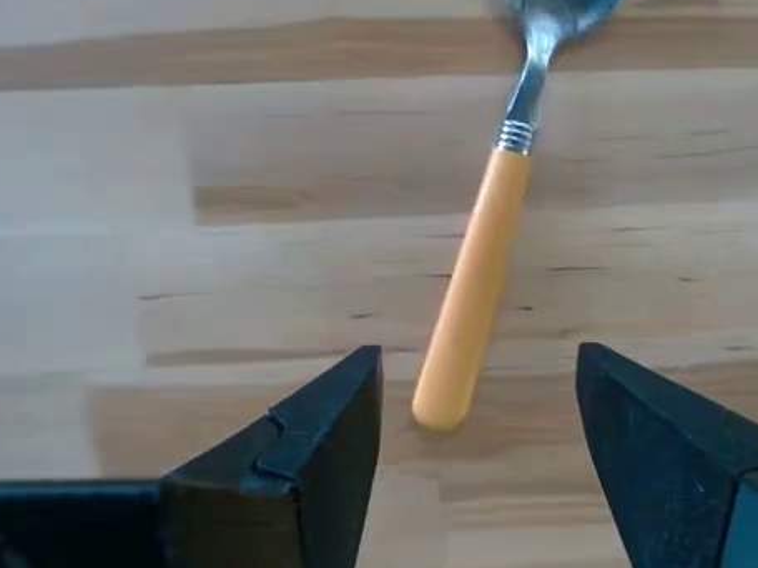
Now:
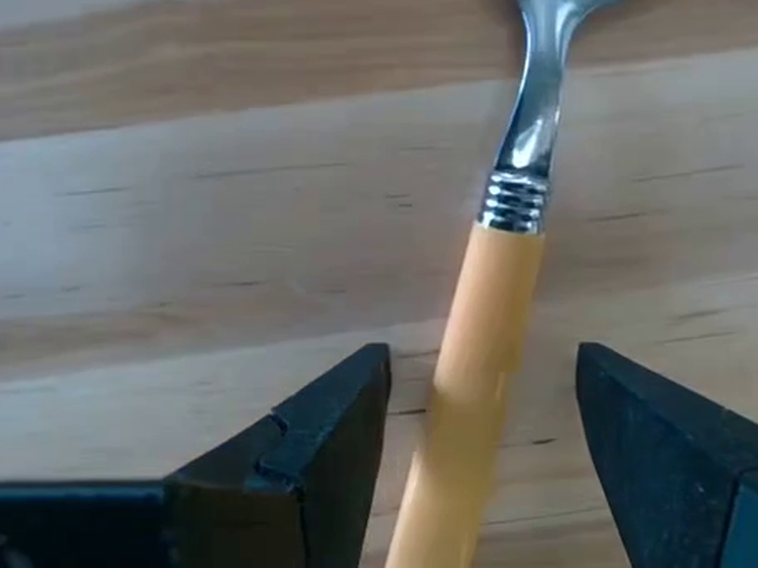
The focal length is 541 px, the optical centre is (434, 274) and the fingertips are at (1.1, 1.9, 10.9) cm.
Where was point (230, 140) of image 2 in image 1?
[360, 94]
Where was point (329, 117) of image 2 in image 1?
[417, 86]
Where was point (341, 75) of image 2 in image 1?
[426, 65]
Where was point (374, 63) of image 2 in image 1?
[445, 60]
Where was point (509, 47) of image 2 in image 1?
[518, 57]
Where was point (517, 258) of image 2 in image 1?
[516, 169]
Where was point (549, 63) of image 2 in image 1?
[538, 66]
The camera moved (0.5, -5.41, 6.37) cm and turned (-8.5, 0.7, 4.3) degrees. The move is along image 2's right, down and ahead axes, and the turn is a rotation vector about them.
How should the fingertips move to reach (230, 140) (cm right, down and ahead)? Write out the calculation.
Same point in image 1: (360, 94)
Lens distortion: small
Without the rotation = (360, 94) rotated by (8.5, -0.7, -4.3) degrees = (331, 6)
Parallax in y = 6 - 140 = -134 px
Pixels from centre = 6 - 274 = -268 px
Depth = (focal length * move down - pixels from centre * move ahead) / parallax = (541 * (-5.41) - (-268) * 6.37) / (-134) = (-2926.81 - (-1707.16)) / (-134) = -1219.65 / (-134) = 9.1 cm
Right of the camera = (x - centre x) * depth / focal length = (230 - 434) * 9.1 / 541 = -3.4 cm
Down from the camera = (y - centre y) * depth / focal length = (140 - 274) * 9.1 / 541 = -2.3 cm
Offset = (right, down, depth) - fingertips = (-3.4, -2.3, 9.1) - (1.1, 1.9, 10.9) = (-4.5, -4.2, -1.8) cm
Between the fingers? no
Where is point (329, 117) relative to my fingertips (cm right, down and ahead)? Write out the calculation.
Same point in image 1: (417, 86)
Lens distortion: small
Without the rotation = (417, 86) rotated by (8.5, -0.7, -4.3) degrees = (391, -7)
Parallax in y = -7 - 117 = -124 px
Pixels from centre = -7 - 274 = -281 px
Depth = (focal length * move down - pixels from centre * move ahead) / parallax = (541 * (-5.41) - (-281) * 6.37) / (-124) = (-2926.81 - (-1789.97)) / (-124) = -1136.84 / (-124) = 9.2 cm
Right of the camera = (x - centre x) * depth / focal length = (329 - 434) * 9.2 / 541 = -1.8 cm
Down from the camera = (y - centre y) * depth / focal length = (117 - 274) * 9.2 / 541 = -2.7 cm
Offset = (right, down, depth) - fingertips = (-1.8, -2.7, 9.2) - (1.1, 1.9, 10.9) = (-2.9, -4.6, -1.7) cm
Between the fingers? no
